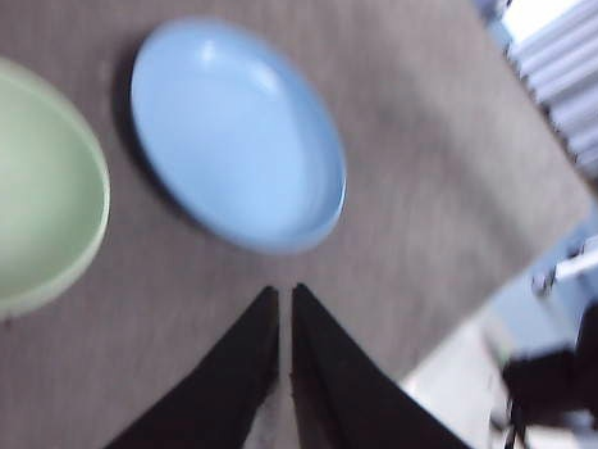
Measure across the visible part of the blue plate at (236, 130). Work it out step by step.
Actual size ≈ 20.0 cm
Edge pixels: (149, 34), (323, 238)
Size in the image = √((323 − 149)² + (238 − 34)²) = 268 px
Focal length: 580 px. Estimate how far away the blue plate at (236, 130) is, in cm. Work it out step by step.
Depth = focal length × actual size ÷ size in the image = 580 × 20.0 ÷ 268 = 43.3 cm
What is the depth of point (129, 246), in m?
0.363
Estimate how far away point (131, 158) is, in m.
0.395
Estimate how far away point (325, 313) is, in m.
0.108
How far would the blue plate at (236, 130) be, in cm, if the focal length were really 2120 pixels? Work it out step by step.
Depth = focal length × actual size ÷ size in the image = 2120 × 20.0 ÷ 268 = 158.2 cm
